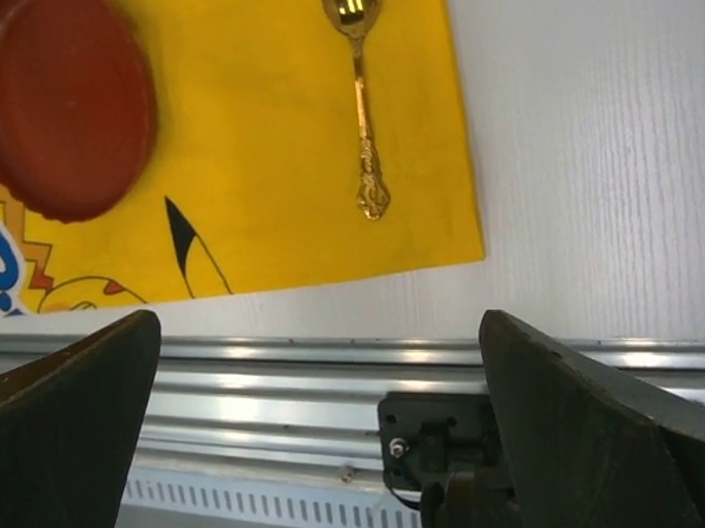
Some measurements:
Question: Estimate the camera's range to the rail at [304, 362].
Answer: Around 15.6 in.

Question: Please estimate how far the spoon at [360, 72] lies from the plate at [58, 93].
Answer: Around 9.2 in.

Question: Please tell me the depth of point [516, 136] as seen from the camera.
Answer: Around 12.4 in.

Question: is the spoon at [360, 72] nearer to camera compared to the plate at [58, 93]
Answer: Yes.

Question: What's the range from the camera to point [502, 173]?
Answer: Around 12.7 in.

Question: Guess how far point [130, 336] is from the lens.
Answer: Around 4.9 in.

